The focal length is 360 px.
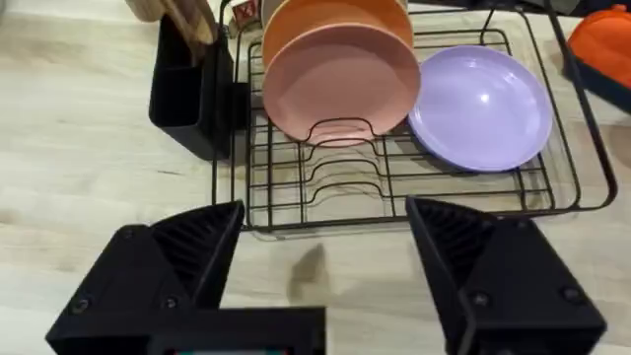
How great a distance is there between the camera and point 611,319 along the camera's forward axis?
0.402 meters

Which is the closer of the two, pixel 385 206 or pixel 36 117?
pixel 385 206

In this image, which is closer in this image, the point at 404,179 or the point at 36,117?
the point at 404,179

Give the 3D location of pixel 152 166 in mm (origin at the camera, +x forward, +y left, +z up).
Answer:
(472, 219, 8)

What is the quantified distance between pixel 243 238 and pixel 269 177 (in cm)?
8.3

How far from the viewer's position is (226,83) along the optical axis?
0.446m

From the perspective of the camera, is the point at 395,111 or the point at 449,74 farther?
the point at 449,74

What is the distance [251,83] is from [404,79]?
0.723 feet

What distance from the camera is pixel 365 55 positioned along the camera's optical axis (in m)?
0.383

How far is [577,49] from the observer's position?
48.5cm

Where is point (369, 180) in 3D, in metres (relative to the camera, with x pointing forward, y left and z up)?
(0.459, -0.063, -0.011)

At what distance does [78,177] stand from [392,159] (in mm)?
410

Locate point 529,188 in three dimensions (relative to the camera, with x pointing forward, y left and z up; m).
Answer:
(0.452, -0.264, -0.021)

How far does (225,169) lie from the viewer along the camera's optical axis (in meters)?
0.469

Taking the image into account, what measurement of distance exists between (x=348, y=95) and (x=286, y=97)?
0.073 meters

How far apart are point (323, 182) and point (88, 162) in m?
0.312

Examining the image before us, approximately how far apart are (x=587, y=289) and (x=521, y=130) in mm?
198

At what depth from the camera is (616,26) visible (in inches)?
17.29

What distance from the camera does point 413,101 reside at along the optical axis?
41.8 centimetres

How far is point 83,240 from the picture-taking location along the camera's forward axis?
0.440m

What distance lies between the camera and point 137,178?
46.6 cm
